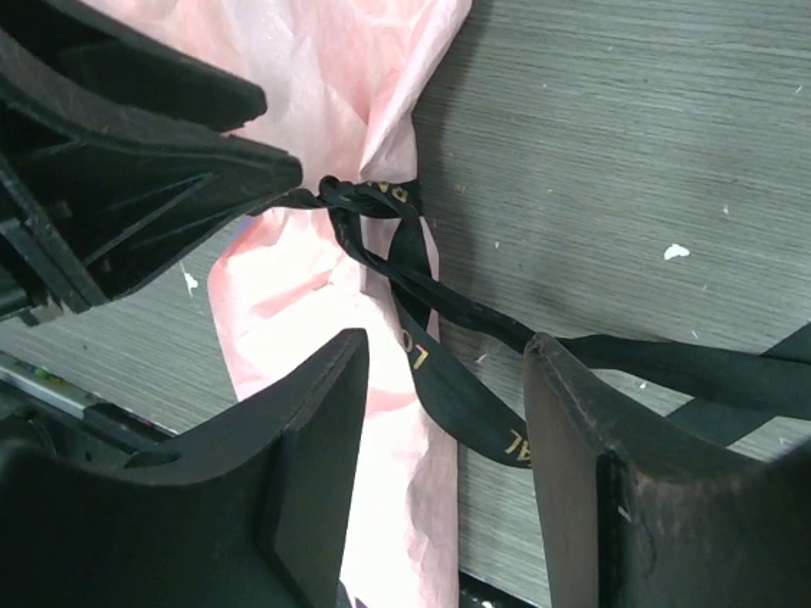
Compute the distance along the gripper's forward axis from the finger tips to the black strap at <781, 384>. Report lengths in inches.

1.9 inches

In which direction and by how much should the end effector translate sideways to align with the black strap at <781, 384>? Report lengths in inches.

5.6 inches right

